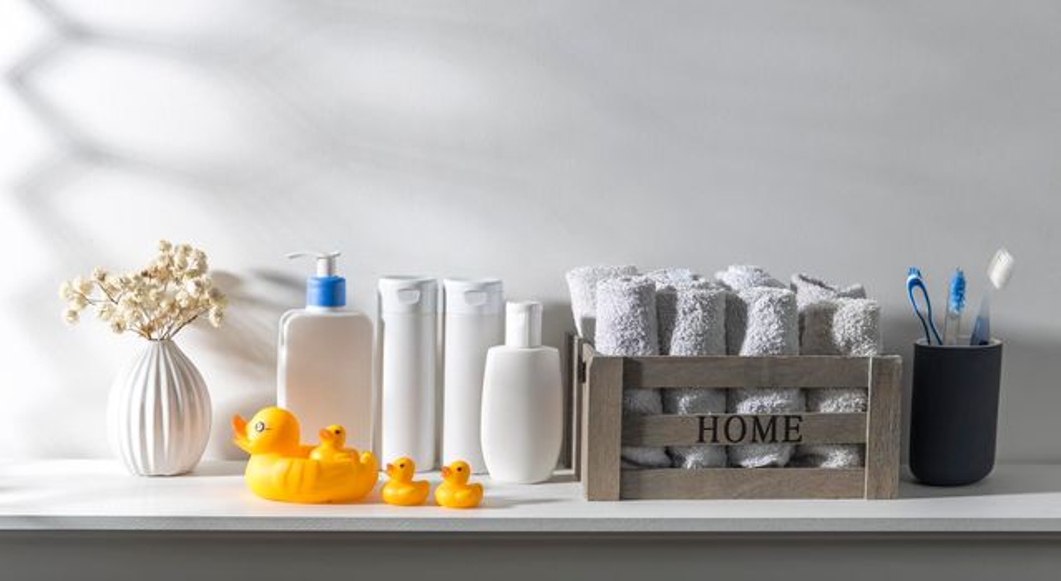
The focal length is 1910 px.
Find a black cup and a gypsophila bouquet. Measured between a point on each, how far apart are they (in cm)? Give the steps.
Black cup: at (953, 412), depth ≈ 151.0 cm
Gypsophila bouquet: at (150, 294), depth ≈ 153.3 cm
Offset in the image plane ≈ 64.7 cm
Depth offset = 153.3 − 151.0 = 2.3 cm
Distance = √(offset in the image plane² + depth offset²) = √(64.7² + 2.3²) = 64.7 cm
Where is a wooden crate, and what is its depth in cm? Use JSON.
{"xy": [728, 429], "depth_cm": 146.8}
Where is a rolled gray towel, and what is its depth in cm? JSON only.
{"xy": [631, 341], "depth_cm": 146.6}
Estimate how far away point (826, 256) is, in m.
1.60
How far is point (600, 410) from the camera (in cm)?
145.6
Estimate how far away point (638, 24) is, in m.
1.58
